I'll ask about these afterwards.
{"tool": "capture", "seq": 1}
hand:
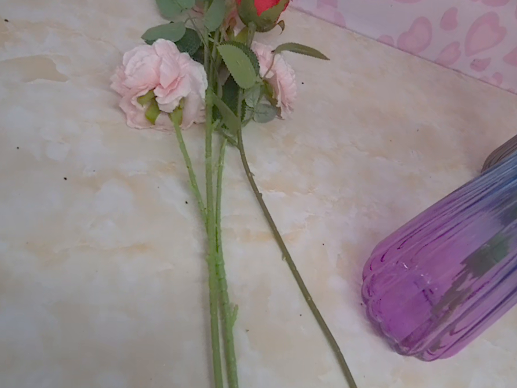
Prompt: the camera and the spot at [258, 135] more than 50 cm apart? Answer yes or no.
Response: no

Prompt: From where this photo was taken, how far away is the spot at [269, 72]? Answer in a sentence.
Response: The spot at [269, 72] appears at a camera distance of 38.2 cm.

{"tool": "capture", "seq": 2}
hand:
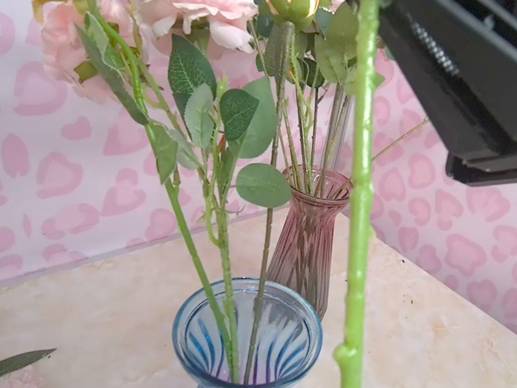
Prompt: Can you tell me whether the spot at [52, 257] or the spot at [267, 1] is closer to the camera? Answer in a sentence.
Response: Between the spot at [52, 257] and the spot at [267, 1], the lens is nearest to the spot at [267, 1].

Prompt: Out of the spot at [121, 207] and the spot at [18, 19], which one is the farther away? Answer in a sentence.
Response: Depth comparison of the spot at [121, 207] and the spot at [18, 19]: the farther is the spot at [121, 207].

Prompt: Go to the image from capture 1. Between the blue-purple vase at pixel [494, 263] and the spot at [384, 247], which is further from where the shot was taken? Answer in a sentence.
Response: Of the spot at [384, 247] and the blue-purple vase at pixel [494, 263], the camera is farther from the spot at [384, 247].

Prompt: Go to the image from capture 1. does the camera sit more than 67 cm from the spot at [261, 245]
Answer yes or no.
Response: no

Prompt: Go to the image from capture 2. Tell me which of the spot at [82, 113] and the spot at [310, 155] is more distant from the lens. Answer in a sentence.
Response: Out of the spot at [82, 113] and the spot at [310, 155], the one further from the camera is the spot at [82, 113].

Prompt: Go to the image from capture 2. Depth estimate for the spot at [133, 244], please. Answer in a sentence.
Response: The depth of the spot at [133, 244] is 73.7 cm.

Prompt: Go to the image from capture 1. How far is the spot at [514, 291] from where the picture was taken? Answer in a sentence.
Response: The spot at [514, 291] sits 21.8 cm from the camera.

